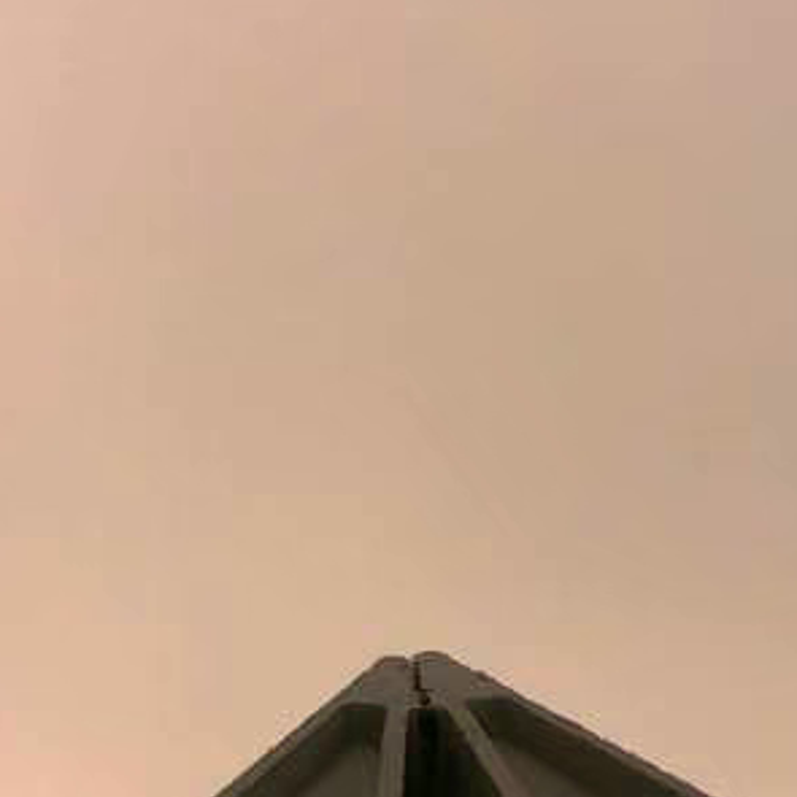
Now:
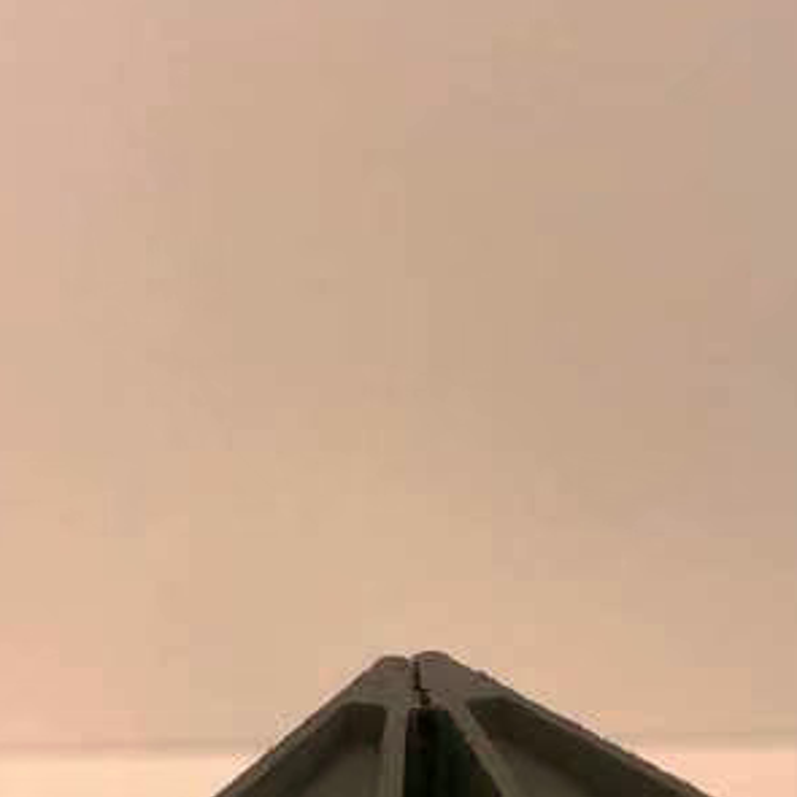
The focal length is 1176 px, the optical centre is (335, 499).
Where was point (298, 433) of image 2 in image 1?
[303, 509]
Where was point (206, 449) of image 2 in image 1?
[213, 523]
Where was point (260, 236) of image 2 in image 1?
[270, 319]
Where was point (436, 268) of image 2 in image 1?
[439, 352]
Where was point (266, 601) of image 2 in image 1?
[269, 673]
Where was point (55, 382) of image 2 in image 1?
[68, 455]
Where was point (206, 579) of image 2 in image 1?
[211, 650]
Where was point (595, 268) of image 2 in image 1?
[594, 354]
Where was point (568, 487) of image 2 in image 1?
[567, 566]
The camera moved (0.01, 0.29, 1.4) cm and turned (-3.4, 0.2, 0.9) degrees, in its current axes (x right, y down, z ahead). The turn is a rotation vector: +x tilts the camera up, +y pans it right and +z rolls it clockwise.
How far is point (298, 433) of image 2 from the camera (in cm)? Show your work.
In image 1: (303, 509)
Lens distortion: small
With the camera's turn undone = (303, 509) rotated by (3.4, -0.2, -0.9) degrees = (298, 440)
Disparity in y = 440 − 433 = 7 px, too small to triangulate
Depth ≈ 58.9 cm
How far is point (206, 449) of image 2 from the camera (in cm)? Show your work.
In image 1: (213, 523)
Lens distortion: small
With the camera's turn undone = (213, 523) rotated by (3.4, -0.2, -0.9) degrees = (209, 455)
Disparity in y = 455 − 449 = 6 px, too small to triangulate
Depth ≈ 59.5 cm
